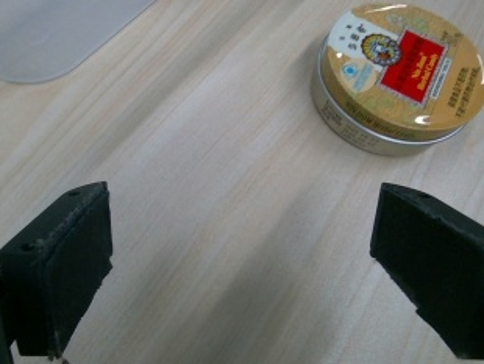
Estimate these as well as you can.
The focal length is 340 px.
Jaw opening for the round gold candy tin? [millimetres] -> I'd say 68 mm.
